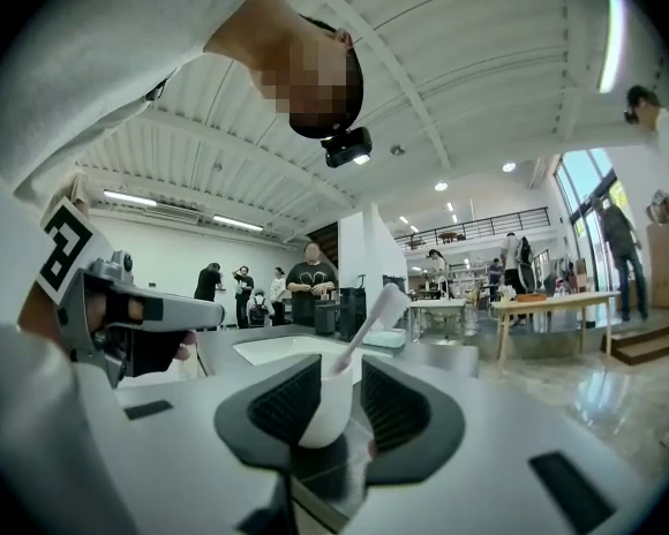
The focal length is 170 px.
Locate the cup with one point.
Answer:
(328, 407)

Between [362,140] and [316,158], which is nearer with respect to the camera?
[362,140]

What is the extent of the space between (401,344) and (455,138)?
2.706 meters

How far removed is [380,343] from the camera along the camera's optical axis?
1.649 ft

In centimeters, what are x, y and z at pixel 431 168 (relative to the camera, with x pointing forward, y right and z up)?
(224.9, 148.0, 151.7)

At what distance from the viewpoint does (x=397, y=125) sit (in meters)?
1.651

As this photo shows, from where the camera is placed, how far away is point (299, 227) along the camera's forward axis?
12.605 feet

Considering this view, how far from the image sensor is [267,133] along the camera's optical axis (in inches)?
65.43

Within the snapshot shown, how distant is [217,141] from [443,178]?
3.004m

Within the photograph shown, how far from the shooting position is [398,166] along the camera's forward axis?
2380 millimetres

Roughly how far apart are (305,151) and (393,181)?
149.6cm

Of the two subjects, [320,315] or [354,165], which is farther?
[354,165]

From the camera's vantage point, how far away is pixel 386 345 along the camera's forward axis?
490 mm

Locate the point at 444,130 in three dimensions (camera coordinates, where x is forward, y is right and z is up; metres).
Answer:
(1.631, 1.369, 1.726)

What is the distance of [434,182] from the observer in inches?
89.13

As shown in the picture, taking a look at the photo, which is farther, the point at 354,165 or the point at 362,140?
the point at 354,165

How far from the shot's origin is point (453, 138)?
67.99 inches

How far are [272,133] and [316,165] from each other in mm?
789
